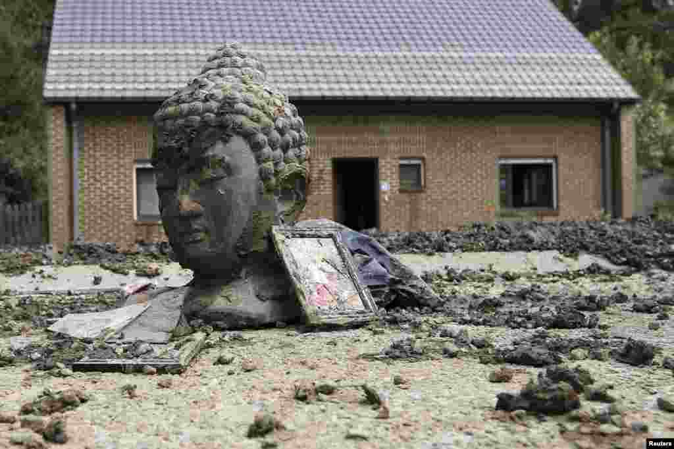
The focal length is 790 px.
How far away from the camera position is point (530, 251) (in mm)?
12086

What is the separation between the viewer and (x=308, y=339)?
558 cm

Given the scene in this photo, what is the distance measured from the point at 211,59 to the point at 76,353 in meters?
3.03

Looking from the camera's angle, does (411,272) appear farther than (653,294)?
No

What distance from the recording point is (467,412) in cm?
344

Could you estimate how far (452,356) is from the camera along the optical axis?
4773mm

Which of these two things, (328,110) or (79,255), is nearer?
(79,255)

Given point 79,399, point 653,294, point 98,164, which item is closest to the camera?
point 79,399

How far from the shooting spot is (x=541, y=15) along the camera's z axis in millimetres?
23000

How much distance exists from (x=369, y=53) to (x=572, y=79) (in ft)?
17.2

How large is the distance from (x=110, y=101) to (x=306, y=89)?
4.43 m

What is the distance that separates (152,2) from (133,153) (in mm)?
5258

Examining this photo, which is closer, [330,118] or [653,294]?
[653,294]

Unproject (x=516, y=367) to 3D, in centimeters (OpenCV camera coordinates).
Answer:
(100, 79, 438)

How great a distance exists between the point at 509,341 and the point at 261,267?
219 cm

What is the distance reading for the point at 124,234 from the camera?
58.1ft

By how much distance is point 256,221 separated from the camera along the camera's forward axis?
6.27m

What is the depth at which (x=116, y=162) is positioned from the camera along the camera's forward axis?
17.8m

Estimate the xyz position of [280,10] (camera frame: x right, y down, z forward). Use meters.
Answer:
(-1.53, -5.82, 21.44)

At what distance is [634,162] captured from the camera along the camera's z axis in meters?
20.1

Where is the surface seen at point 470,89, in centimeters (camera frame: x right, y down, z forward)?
(325, -329, 1911)

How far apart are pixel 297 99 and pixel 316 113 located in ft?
2.33

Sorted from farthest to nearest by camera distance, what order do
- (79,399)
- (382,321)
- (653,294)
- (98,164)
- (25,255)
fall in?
(98,164) > (25,255) > (653,294) > (382,321) > (79,399)
